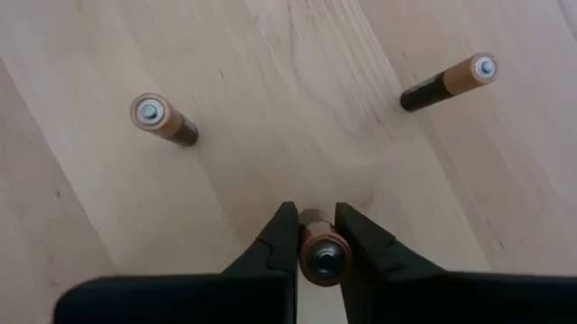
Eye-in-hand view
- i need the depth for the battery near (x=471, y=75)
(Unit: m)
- Its depth is about 0.090 metres.
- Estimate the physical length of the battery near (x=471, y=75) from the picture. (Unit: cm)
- Around 4.0 centimetres long.
